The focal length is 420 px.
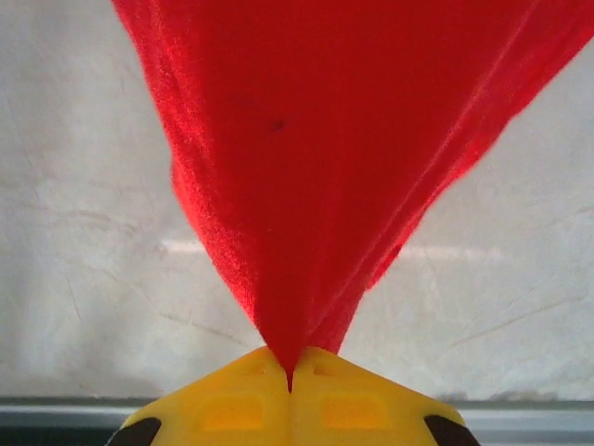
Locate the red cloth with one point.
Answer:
(336,115)

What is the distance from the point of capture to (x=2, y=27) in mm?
135

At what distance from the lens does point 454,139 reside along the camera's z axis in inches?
6.06

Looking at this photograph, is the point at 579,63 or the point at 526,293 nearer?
the point at 579,63

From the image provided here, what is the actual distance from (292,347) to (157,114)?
0.100 m

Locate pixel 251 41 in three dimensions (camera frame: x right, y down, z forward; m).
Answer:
(-0.013, -0.053, 0.121)

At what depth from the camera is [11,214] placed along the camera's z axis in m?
0.155

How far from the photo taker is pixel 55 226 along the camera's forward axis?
0.158 metres

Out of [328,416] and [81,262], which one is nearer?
[328,416]

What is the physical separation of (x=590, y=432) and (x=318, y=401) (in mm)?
209

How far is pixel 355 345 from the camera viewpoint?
0.602ft

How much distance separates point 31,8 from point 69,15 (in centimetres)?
1.2

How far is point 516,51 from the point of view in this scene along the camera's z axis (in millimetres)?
147

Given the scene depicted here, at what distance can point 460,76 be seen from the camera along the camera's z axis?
0.139 metres

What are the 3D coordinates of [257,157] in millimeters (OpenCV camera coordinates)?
(-12, -19, 122)

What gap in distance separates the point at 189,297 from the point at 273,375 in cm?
10.2

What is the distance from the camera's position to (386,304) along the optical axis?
17.8 centimetres

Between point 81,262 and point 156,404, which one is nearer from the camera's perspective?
point 156,404
